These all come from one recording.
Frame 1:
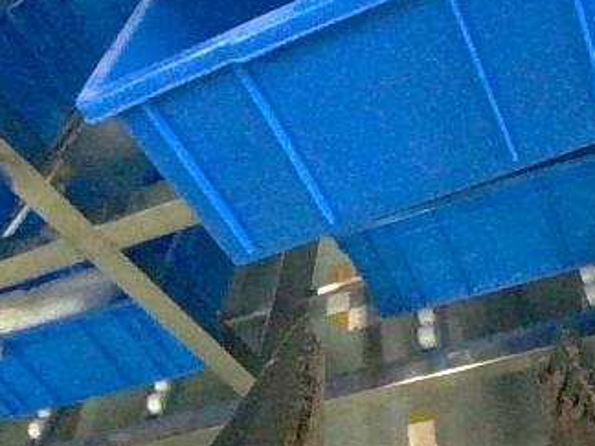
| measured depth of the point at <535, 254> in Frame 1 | 92.8 cm |
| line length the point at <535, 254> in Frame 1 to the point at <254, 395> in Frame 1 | 90.3 cm |
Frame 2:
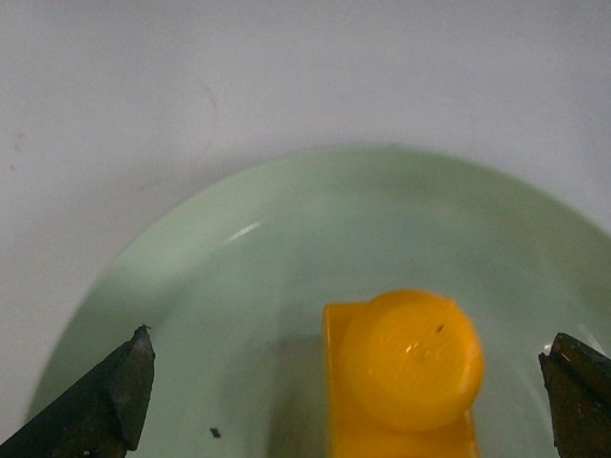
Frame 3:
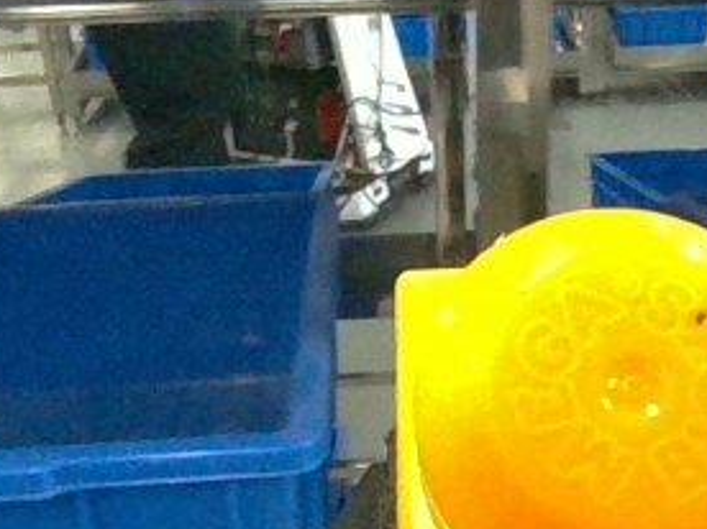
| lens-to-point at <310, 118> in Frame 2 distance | 18.1 cm |
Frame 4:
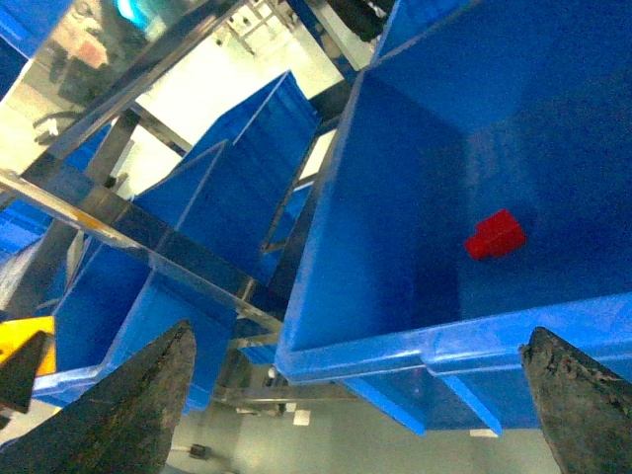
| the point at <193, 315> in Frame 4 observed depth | 61.0 cm |
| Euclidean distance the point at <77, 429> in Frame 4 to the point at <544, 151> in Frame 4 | 56.4 cm |
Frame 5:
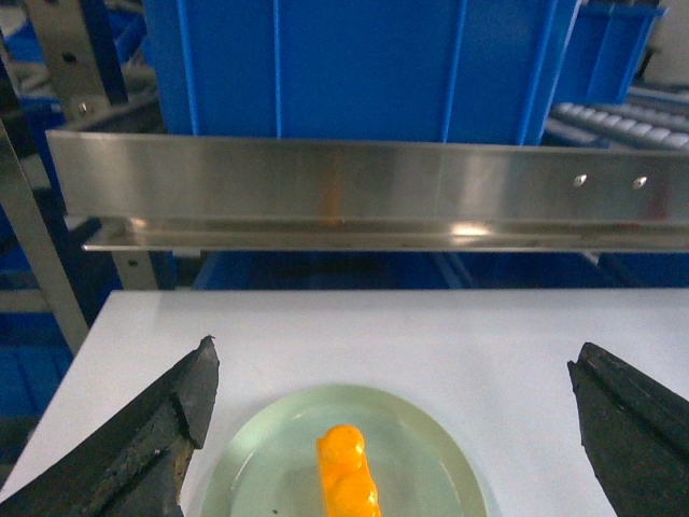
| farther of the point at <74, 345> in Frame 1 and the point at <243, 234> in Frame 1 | the point at <74, 345> in Frame 1 |
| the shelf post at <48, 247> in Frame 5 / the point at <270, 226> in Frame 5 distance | 28.4 cm |
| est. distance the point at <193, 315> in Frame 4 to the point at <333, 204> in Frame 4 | 33.5 cm |
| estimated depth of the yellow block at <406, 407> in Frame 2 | 8.6 cm |
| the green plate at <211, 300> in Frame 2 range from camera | 14.1 cm |
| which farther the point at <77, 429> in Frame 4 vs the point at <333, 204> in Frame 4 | the point at <333, 204> in Frame 4 |
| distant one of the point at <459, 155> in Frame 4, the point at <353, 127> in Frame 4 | the point at <459, 155> in Frame 4 |
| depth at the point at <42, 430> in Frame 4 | 6.4 cm |
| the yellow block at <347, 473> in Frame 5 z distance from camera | 25.6 cm |
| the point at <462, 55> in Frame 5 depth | 33.2 cm |
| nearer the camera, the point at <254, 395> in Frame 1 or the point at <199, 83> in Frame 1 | the point at <254, 395> in Frame 1 |
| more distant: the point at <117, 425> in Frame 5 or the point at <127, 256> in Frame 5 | the point at <127, 256> in Frame 5 |
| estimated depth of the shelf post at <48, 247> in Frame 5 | 48.9 cm |
